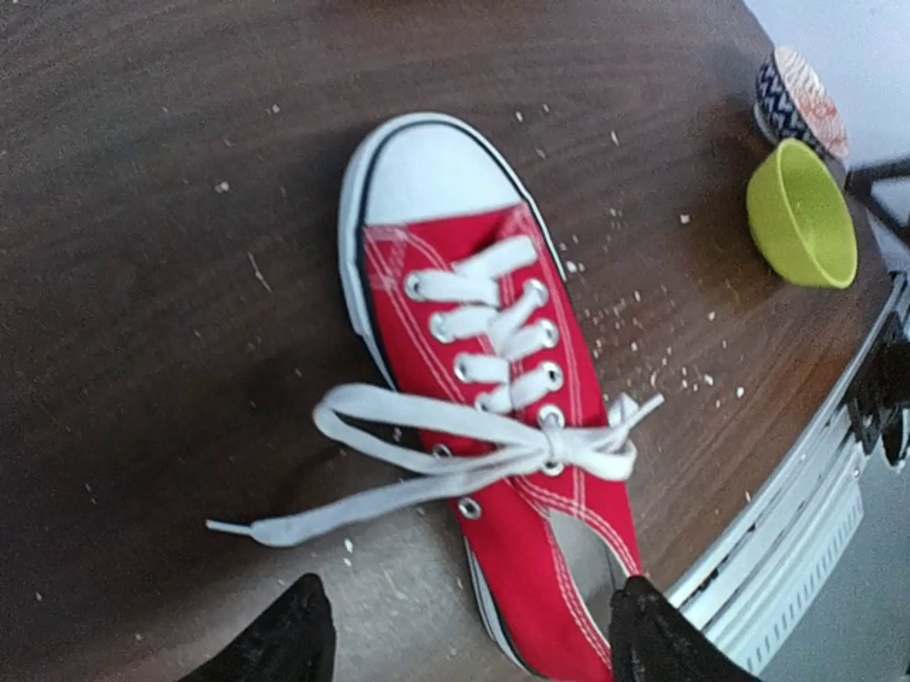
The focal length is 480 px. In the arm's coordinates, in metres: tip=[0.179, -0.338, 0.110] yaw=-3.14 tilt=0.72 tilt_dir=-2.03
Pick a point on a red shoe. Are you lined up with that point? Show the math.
Red shoe: pixel (459, 306)
Where the gripper would land, going straight down: (381, 532)
Error right in the picture ≈ 0.017 m
Error up in the picture ≈ 0.085 m
Picture right, in the arm's axes = (cos(yaw), sin(yaw)) = (cos(-3.14), sin(-3.14)) = (-1.000, -0.002)
Picture up, in the arm's axes = (-sin(yaw), cos(yaw)) = (0.002, -1.000)
Move = error right × picture right + error up × picture up = 0.017 × (-1.000, -0.002) + 0.085 × (0.002, -1.000) = (-0.017, -0.085) m
Goal = tip + move = (0.179, -0.338) + (-0.017, -0.085) = (0.162, -0.423) m
Length of the move = √((-0.017)² + (-0.085)²) = 0.087 m
Lined up (within 0.02 m)? 0.087 ≥ 0.02, so no
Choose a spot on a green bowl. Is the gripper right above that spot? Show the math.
Green bowl: pixel (816, 240)
Where the gripper would land, going straight down: (381, 532)
Error right in the picture ≈ 0.326 m
Error up in the picture ≈ 0.190 m
Picture right, in the arm's axes = (cos(yaw), sin(yaw)) = (cos(-3.14), sin(-3.14)) = (-1.000, -0.002)
Picture up, in the arm's axes = (-sin(yaw), cos(yaw)) = (0.002, -1.000)
Move = error right × picture right + error up × picture up = 0.326 × (-1.000, -0.002) + 0.190 × (0.002, -1.000) = (-0.326, -0.191) m
Goal = tip + move = (0.179, -0.338) + (-0.326, -0.191) = (-0.147, -0.529) m
Length of the move = √((-0.326)² + (-0.191)²) = 0.378 m
Lined up (within 0.02 m)? 0.378 ≥ 0.02, so no
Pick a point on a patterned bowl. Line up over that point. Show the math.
Patterned bowl: pixel (794, 107)
Where the gripper would land, going straight down: (381, 532)
Error right in the picture ≈ 0.284 m
Error up in the picture ≈ 0.286 m
Picture right, in the arm's axes = (cos(yaw), sin(yaw)) = (cos(-3.14), sin(-3.14)) = (-1.000, -0.002)
Picture up, in the arm's axes = (-sin(yaw), cos(yaw)) = (0.002, -1.000)
Move = error right × picture right + error up × picture up = 0.284 × (-1.000, -0.002) + 0.286 × (0.002, -1.000) = (-0.283, -0.287) m
Goal = tip + move = (0.179, -0.338) + (-0.283, -0.287) = (-0.104, -0.625) m
Length of the move = √((-0.283)² + (-0.287)²) = 0.403 m
Lined up already (within 0.02 m)? 0.403 ≥ 0.02, so no
